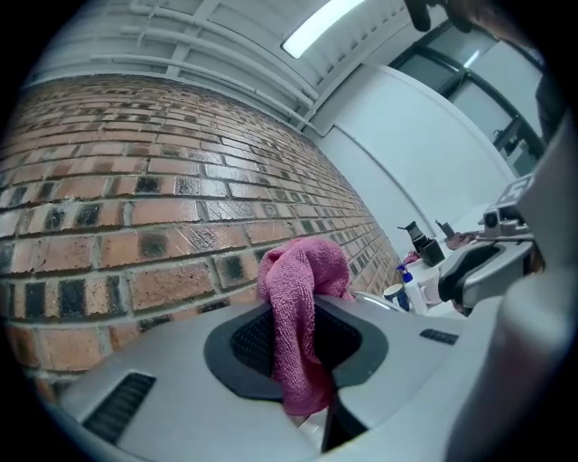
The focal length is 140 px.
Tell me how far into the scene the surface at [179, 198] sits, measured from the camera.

Close to 205 millimeters.

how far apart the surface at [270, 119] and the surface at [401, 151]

That's roughly 1306 millimeters.

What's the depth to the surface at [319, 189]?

Roughly 669 millimeters.

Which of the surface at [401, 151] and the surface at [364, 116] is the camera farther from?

The surface at [364, 116] lies farther out.

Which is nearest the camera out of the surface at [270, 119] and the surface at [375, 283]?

Should be the surface at [375, 283].

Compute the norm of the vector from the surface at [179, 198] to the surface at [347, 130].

About 1893 millimeters.

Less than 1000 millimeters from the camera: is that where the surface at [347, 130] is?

no

